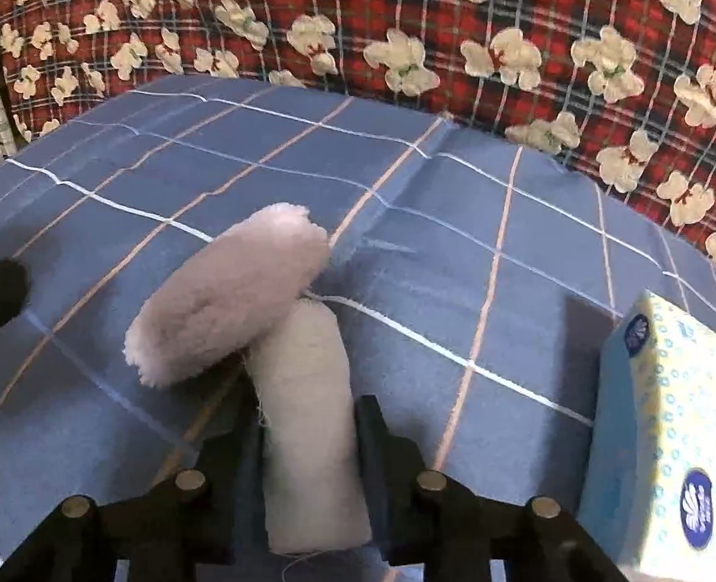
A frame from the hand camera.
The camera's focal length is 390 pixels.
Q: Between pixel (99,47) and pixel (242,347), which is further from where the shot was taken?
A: Pixel (99,47).
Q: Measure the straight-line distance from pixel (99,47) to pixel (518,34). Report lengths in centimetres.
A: 59.5 centimeters.
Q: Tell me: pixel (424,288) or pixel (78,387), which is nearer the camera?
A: Pixel (78,387).
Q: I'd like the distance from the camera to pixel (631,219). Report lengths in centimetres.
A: 30.3 centimeters.
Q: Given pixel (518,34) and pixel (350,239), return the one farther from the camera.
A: Pixel (518,34).
